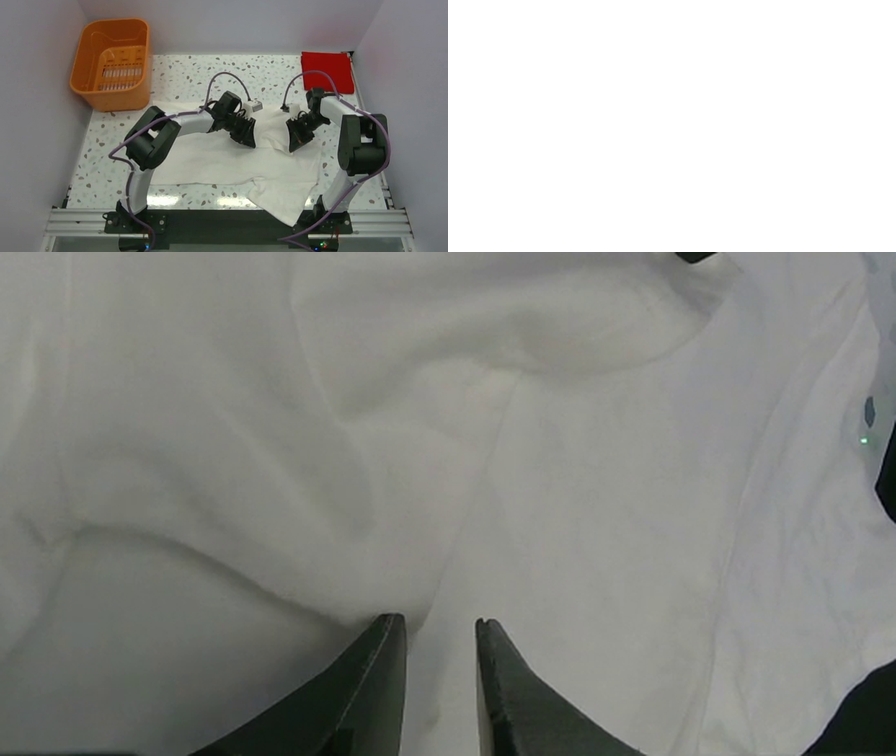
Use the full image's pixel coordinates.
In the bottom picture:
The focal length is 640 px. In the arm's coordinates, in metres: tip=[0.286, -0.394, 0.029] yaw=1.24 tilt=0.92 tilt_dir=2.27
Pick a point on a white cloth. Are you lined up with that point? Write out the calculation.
White cloth: at (268, 371)
Going straight down, the gripper lands at: (402, 614)
Gap right in the picture ~ -0.033 m
Gap up in the picture ~ 0.057 m
Picture right, in the arm's axes = (cos(yaw), sin(yaw)) = (cos(1.24), sin(1.24)) = (0.325, 0.946)
Picture up, in the arm's axes = (-sin(yaw), cos(yaw)) = (-0.946, 0.325)
Move = gap right * picture right + gap up * picture up = -0.033 * (0.325, 0.946) + 0.057 * (-0.946, 0.325) = (-0.065, -0.013) m
New position = tip + move = (0.286, -0.394) + (-0.065, -0.013) = (0.221, -0.407) m
Length of the move = sqrt((-0.065)**2 + (-0.013)**2) = 0.066 m
Lined up (within 0.02 m)? 0.066 >= 0.02, so no
